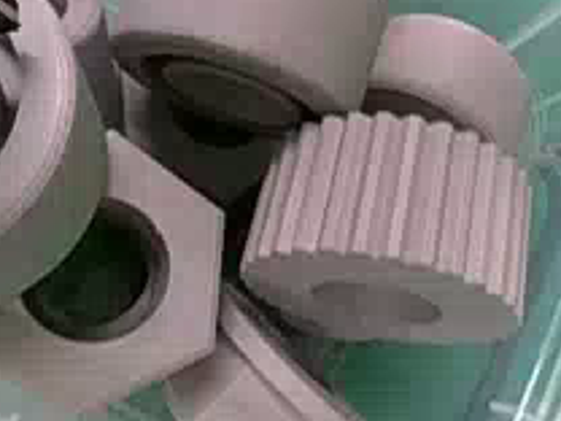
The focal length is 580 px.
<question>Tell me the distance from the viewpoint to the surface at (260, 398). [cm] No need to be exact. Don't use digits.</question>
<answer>twenty-two centimetres</answer>
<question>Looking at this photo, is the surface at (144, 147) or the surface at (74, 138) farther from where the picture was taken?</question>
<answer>the surface at (144, 147)</answer>
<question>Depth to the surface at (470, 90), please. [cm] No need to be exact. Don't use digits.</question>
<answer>twenty-six centimetres</answer>
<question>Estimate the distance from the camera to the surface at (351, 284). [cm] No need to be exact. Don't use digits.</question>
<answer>twenty-three centimetres</answer>
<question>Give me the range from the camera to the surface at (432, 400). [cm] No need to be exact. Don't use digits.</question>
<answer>twenty-four centimetres</answer>
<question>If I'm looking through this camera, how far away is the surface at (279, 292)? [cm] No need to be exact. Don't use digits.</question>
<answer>twenty-three centimetres</answer>
